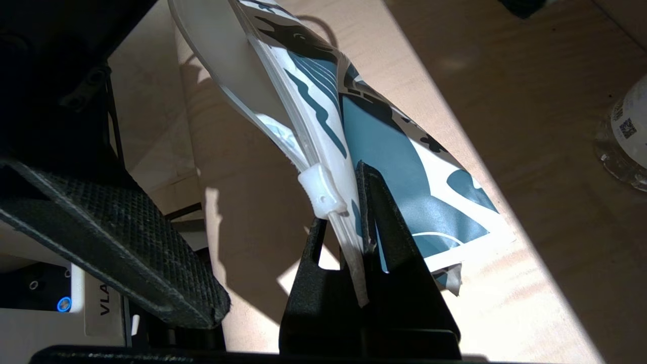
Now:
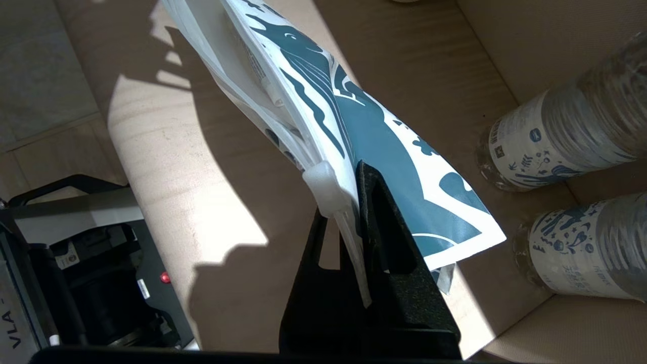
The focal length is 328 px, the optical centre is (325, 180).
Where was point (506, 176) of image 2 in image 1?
[645, 165]
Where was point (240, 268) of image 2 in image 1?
[270, 256]
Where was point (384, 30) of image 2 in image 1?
[463, 15]
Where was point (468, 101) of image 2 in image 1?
[582, 80]
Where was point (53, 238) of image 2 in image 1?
hidden
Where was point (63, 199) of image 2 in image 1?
[194, 220]
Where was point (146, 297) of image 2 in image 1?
hidden
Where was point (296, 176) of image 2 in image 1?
hidden
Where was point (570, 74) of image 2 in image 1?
out of view
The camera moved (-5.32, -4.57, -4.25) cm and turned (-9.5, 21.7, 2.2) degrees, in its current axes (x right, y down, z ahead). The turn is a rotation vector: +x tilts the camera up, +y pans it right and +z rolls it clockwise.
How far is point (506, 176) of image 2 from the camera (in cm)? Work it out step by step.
Same point in image 1: (645, 165)
Lens distortion: small
Corrected for the turn = (645, 165) rotated by (9.5, -21.7, -2.2) degrees = (464, 111)
Parallax in y = 111 - 176 = -65 px
Pixels from centre = 111 - 180 = -69 px
Depth = (focal length · move down - pixels from centre · move ahead) / parallax = (328 · (-4.57) - (-69) · (-4.25)) / (-65) = (-1498.96 - 293.25) / (-65) = -1792.21 / (-65) = 27.6 cm
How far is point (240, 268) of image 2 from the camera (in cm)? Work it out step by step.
Same point in image 1: (270, 256)
Lens distortion: small
Corrected for the turn = (270, 256) rotated by (9.5, -21.7, -2.2) degrees = (132, 212)
Parallax in x = 132 - 240 = -108 px
Pixels from centre = 132 - 325 = -193 px
Depth = (focal length · move right - pixels from centre · move ahead) / parallax = (328 · (-5.32) - (-193) · (-4.25)) / (-108) = (-1744.96 - 820.25) / (-108) = -2565.21 / (-108) = 23.8 cm
